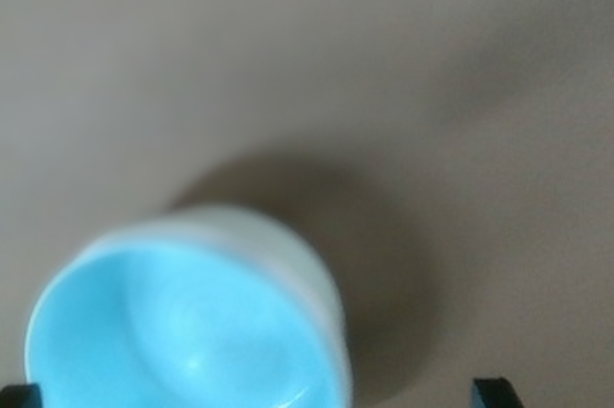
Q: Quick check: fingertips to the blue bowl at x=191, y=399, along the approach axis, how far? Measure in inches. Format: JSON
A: {"result_in": 4.9}
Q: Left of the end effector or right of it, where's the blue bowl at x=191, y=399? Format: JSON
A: {"result": "left"}
